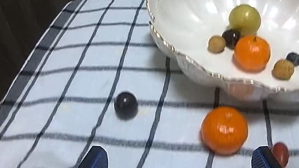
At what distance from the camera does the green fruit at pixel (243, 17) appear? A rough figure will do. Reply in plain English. The depth is 304 mm.
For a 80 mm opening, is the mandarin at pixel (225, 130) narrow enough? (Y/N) Y
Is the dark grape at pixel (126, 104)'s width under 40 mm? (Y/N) Y
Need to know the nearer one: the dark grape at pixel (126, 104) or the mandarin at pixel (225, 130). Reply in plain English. The mandarin.
